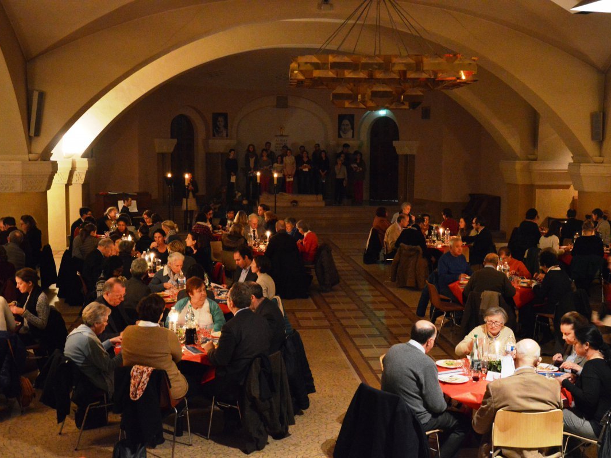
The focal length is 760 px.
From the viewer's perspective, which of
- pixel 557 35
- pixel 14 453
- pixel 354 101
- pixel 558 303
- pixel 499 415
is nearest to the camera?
pixel 499 415

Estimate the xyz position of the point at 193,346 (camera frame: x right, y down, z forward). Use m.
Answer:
(-0.93, 0.97, 6.36)

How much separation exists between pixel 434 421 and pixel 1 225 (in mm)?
7986

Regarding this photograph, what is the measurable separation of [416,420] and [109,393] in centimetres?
247

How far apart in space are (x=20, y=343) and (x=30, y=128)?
5986mm

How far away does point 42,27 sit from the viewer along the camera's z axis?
11033 mm

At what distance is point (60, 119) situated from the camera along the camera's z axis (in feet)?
38.7

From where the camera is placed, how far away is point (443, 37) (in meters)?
12.6

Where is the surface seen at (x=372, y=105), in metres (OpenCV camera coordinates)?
(0.82, -1.53, 9.41)

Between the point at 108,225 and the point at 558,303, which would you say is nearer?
the point at 558,303

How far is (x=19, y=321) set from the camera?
7.16 meters

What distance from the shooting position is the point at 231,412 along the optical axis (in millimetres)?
6312

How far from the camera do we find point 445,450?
5375 mm

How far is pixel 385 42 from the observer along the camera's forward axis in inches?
568

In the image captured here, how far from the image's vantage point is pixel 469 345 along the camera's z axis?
6057 mm

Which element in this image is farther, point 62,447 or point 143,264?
point 143,264

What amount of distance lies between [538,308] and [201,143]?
15689mm

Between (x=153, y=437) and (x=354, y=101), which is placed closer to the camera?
(x=153, y=437)

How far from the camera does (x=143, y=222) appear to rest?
1304 centimetres

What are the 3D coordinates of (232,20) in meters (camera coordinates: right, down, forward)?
(-1.17, -3.37, 12.39)

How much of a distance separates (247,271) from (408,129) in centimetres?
1420

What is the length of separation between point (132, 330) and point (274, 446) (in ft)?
4.79

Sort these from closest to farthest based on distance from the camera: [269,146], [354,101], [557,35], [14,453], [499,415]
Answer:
[499,415] → [14,453] → [354,101] → [557,35] → [269,146]
